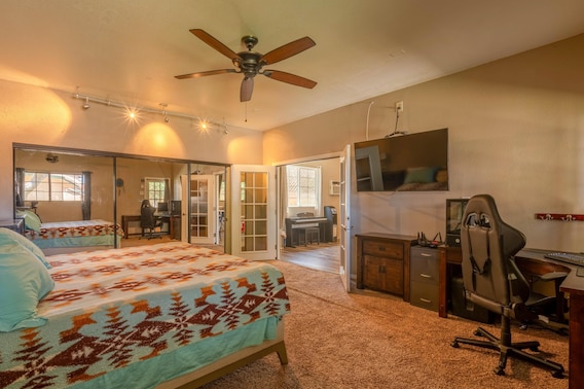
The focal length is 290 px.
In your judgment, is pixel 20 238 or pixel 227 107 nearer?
pixel 20 238

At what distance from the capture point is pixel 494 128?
331cm

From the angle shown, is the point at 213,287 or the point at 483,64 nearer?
the point at 213,287

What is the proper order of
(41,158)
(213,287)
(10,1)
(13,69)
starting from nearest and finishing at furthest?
(213,287), (10,1), (13,69), (41,158)

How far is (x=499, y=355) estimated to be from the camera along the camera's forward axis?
92.2 inches

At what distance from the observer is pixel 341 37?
9.02ft

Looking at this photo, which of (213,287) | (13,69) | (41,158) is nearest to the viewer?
(213,287)

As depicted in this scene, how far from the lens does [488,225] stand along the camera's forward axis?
7.23 feet

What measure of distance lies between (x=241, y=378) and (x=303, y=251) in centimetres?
493

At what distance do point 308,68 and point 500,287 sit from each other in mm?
2747

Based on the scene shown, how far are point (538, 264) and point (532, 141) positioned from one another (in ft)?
4.31

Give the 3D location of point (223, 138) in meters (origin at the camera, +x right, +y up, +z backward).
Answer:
(-1.35, 1.09, -5.68)

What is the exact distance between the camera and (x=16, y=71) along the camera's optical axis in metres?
3.25

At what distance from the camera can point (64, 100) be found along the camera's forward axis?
3870mm

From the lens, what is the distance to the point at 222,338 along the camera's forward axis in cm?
180

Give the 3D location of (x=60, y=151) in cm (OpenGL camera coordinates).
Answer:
(-319, 58, -387)

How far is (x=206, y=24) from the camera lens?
2.48 metres

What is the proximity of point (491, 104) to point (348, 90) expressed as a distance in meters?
1.67

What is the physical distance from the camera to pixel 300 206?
8575 mm

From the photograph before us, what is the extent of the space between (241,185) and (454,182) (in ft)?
12.2

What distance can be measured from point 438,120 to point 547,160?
45.6 inches

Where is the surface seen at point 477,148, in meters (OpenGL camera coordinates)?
(2.09, 0.51, -3.42)

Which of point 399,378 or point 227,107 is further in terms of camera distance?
point 227,107
